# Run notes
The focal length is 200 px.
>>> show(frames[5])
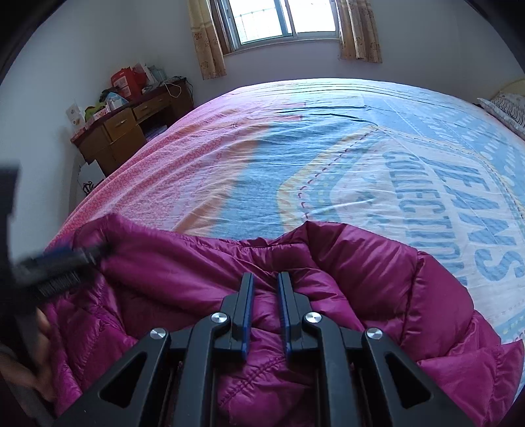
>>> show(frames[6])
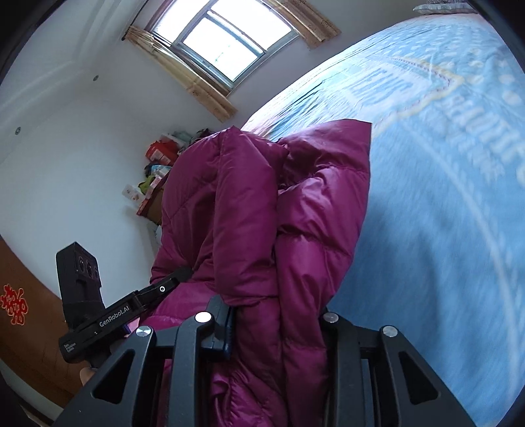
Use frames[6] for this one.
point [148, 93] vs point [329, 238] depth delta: 1743 mm
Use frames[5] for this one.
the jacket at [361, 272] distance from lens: 96 mm
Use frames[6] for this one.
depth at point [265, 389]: 69 mm
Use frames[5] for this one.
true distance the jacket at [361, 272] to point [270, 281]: 52 mm
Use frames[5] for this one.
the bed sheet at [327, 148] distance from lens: 231 mm
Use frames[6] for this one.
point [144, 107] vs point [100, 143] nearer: point [100, 143]
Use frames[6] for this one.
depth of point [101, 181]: 1525 mm
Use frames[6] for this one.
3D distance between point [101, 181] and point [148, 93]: 1248 mm
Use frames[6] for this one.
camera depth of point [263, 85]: 1696 mm
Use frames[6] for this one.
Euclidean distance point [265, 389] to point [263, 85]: 2204 mm
